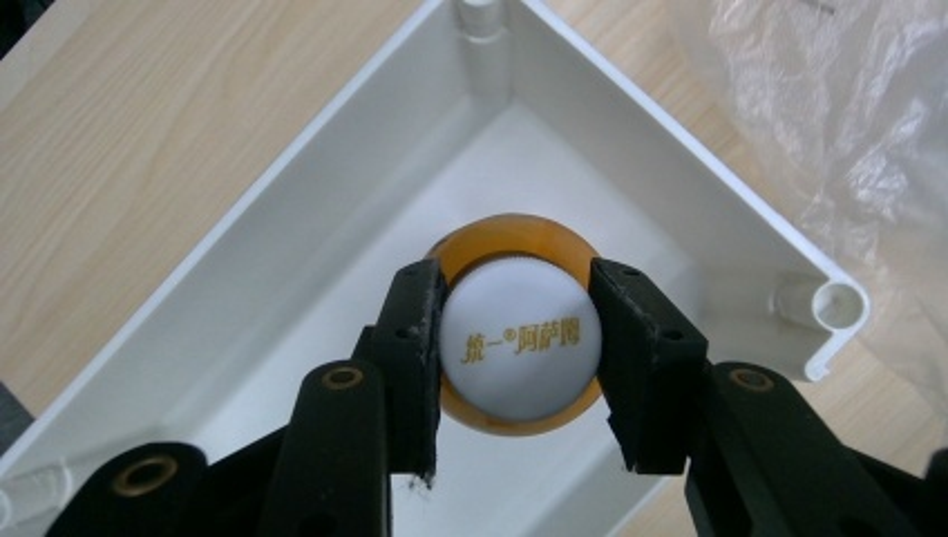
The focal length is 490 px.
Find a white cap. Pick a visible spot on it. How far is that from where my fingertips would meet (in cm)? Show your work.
Where the fingertips would meet: at (515, 301), depth ≈ 11.4 cm
White cap: at (522, 332), depth ≈ 9.1 cm
Forward = object depth − fingertip depth = 9.1 − 11.4 = -2.3 cm
Right of the fingertips ≈ -0.1 cm
Down from the fingertips ≈ 0.4 cm
Total distance = √(forward² + right² + down²) = √((-2.3)² + (-0.1)² + 0.4²) = 2.3 cm
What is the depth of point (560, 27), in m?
0.17
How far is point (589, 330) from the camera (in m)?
0.09
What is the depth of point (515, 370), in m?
0.09
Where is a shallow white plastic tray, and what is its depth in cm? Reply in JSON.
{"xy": [488, 121], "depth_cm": 25.5}
